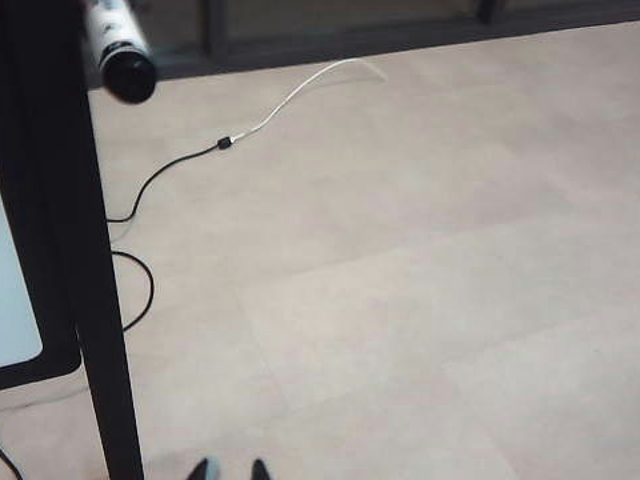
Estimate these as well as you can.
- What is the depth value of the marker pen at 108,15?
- approximately 0.18 m
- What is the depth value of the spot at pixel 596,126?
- approximately 2.01 m
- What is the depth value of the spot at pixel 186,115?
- approximately 1.80 m
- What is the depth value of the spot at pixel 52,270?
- approximately 0.26 m
